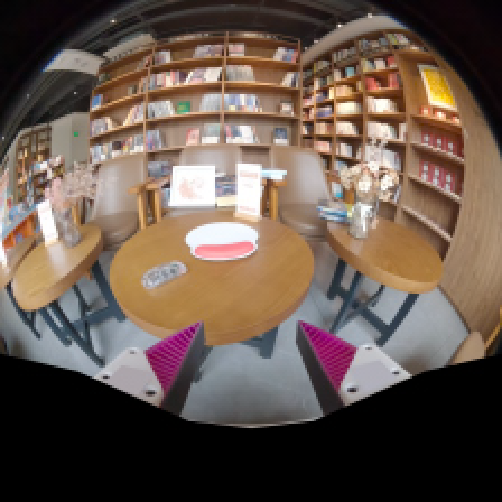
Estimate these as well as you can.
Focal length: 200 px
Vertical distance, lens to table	292mm
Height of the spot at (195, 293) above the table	0mm
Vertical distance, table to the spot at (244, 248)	18mm
